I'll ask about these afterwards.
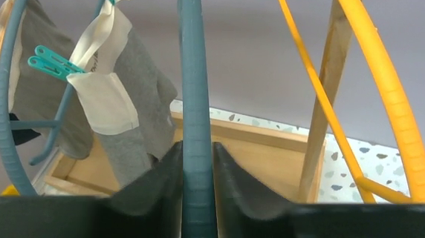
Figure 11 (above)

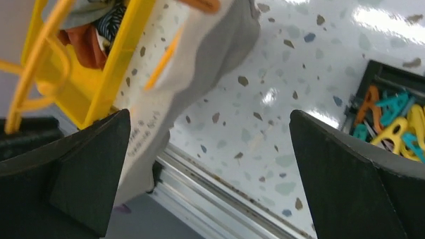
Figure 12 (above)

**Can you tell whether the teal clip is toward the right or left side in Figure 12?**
right

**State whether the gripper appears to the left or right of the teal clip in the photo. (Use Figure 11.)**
right

